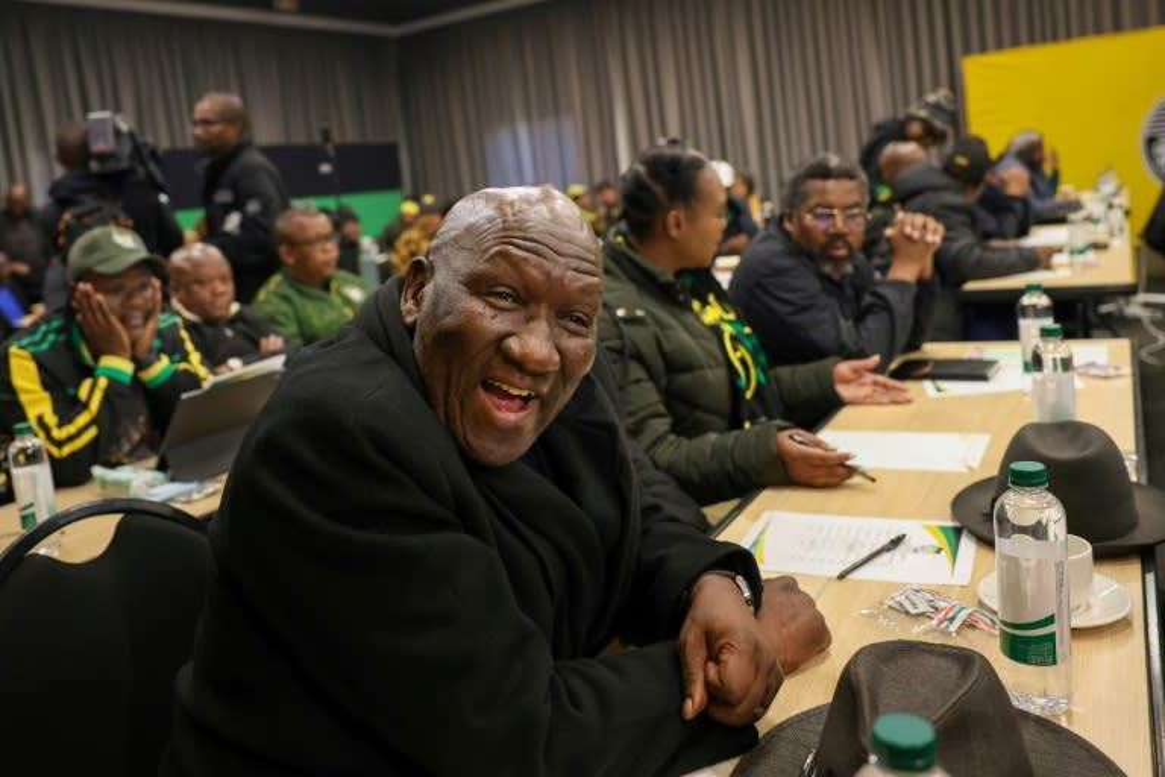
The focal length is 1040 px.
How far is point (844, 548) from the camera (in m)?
1.60
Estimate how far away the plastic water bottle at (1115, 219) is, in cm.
575.0
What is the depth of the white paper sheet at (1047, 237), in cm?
566.8
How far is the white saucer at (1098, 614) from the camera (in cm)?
131.8
